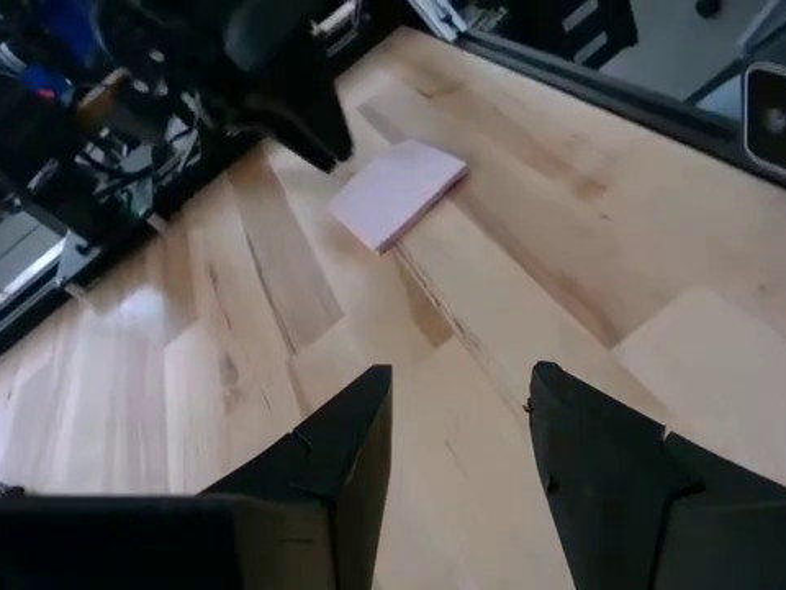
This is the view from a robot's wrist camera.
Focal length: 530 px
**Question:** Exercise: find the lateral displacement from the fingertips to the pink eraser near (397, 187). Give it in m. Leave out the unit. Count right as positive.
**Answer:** -0.027

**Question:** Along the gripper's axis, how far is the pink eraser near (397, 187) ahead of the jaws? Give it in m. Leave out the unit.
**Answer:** 0.258

